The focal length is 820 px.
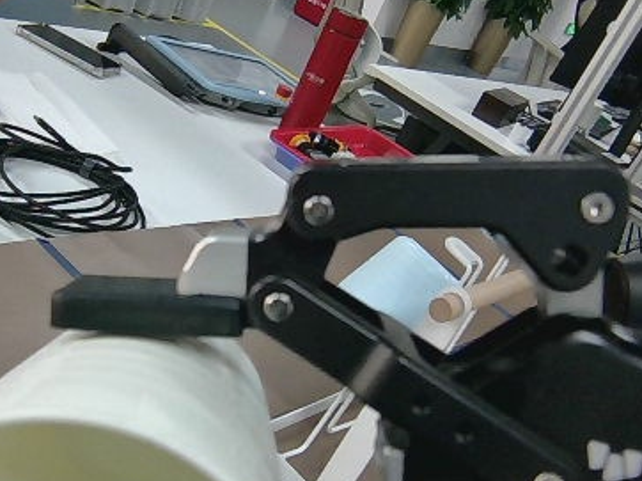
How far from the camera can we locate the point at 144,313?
0.512ft

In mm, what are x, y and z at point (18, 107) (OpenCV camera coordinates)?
(-386, -171, 1021)

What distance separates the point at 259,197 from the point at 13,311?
1.905ft

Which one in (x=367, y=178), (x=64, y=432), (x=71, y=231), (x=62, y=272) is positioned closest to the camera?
(x=367, y=178)

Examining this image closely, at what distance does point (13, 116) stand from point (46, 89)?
0.110 metres

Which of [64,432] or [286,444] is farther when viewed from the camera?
[286,444]

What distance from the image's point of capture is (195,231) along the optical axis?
0.783 metres

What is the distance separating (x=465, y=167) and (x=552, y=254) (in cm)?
2.3

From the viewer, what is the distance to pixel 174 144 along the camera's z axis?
114.8 cm

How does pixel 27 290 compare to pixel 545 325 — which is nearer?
pixel 545 325

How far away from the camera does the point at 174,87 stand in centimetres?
132.9

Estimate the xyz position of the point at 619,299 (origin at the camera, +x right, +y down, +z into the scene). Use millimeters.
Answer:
(69, 14, 199)

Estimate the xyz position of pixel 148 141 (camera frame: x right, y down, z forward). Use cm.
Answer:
(-23.9, -13.8, 112.0)

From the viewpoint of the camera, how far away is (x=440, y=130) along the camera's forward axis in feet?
6.907

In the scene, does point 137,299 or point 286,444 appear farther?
point 286,444

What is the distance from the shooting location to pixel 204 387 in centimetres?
15.3

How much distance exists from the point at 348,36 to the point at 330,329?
4.002 feet

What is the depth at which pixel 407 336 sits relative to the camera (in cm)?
16.1

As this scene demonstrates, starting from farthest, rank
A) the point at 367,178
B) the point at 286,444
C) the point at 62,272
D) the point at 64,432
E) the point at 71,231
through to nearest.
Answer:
1. the point at 71,231
2. the point at 62,272
3. the point at 286,444
4. the point at 64,432
5. the point at 367,178

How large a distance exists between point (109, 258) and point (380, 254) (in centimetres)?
25.8

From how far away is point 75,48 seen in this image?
1.282m

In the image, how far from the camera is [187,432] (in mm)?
130

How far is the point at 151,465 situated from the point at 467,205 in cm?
9.7
